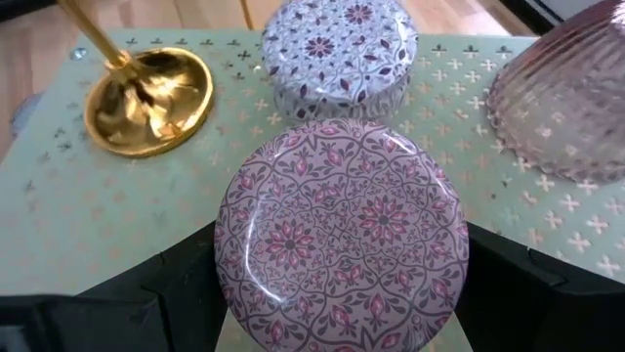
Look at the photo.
Say which is nearer to the lens: point 229,231 or point 589,85.
A) point 589,85 B) point 229,231
-> B
Camera distance of point 271,154?
A) 0.083m B) 0.124m C) 0.278m D) 0.186m
-> A
Looking at this photo, would you say point 480,128 is nearer to the camera than point 363,17?
A) No B) Yes
-> A
At what distance from the camera does point 64,209 appear?
A) 0.077m B) 0.143m
-> B
